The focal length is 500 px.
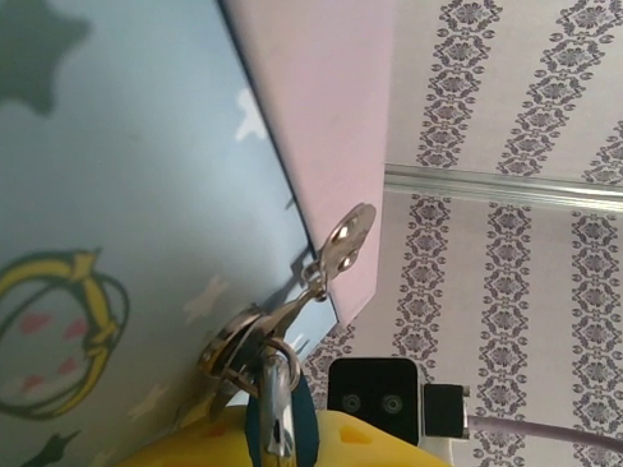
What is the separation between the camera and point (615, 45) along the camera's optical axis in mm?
635

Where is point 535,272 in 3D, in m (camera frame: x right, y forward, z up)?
(0.368, 0.845, -0.065)

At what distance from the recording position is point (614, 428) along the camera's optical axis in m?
0.73

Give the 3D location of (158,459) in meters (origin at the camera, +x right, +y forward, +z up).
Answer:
(-0.021, 0.067, -0.032)

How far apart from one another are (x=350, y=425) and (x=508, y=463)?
29.72 inches

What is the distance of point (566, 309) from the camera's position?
812mm

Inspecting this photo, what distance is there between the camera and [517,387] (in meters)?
0.77

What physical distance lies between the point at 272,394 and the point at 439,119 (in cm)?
78.4

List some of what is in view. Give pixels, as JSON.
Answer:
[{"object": "pale-blue tin", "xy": [47, 200]}]

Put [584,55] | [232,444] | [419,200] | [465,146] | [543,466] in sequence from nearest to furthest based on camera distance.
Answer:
[232,444] < [584,55] < [543,466] < [465,146] < [419,200]

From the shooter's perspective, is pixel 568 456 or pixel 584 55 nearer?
pixel 584 55

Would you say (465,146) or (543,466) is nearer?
(543,466)

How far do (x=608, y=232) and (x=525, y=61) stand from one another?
360mm

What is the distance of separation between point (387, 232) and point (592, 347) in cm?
36.5

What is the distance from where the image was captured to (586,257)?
84.7 cm

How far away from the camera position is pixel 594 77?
0.68 m

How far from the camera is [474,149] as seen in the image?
85.6 centimetres

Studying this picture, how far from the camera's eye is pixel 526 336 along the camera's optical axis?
0.80m
